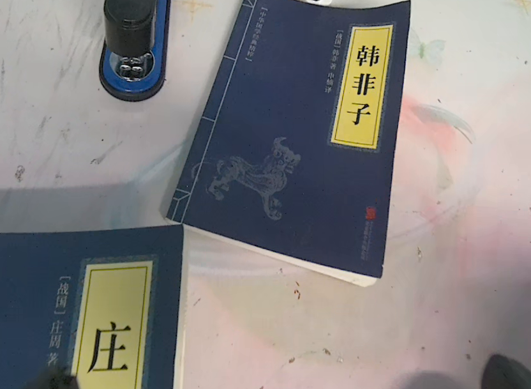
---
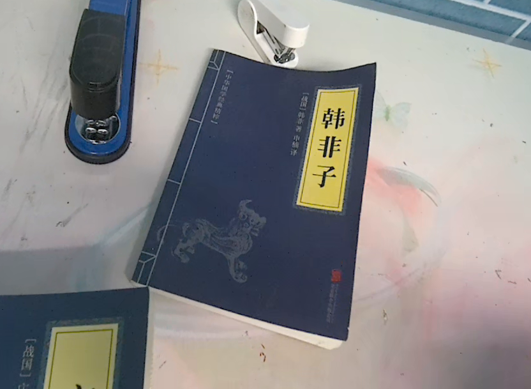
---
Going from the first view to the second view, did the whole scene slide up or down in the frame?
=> Down
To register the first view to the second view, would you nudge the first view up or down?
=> Down
